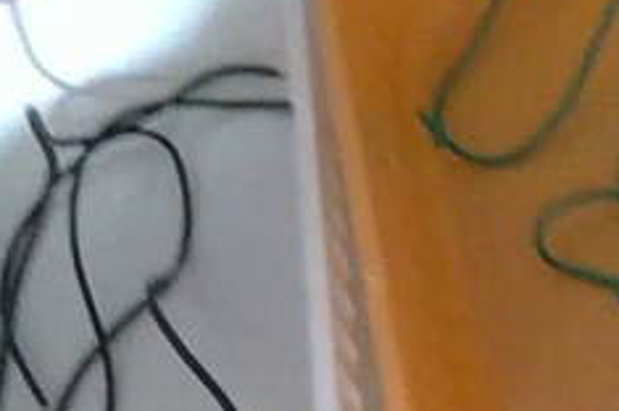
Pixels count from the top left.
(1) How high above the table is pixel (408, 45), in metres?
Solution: 0.016 metres
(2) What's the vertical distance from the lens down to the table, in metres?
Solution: 0.296 metres
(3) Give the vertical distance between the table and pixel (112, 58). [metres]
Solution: 0.034 metres
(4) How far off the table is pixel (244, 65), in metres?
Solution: 0.017 metres
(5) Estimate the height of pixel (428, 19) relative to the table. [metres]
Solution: 0.015 metres
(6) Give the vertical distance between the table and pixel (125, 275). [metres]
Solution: 0.000 metres
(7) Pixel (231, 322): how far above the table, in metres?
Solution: 0.000 metres
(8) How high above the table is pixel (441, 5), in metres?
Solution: 0.015 metres
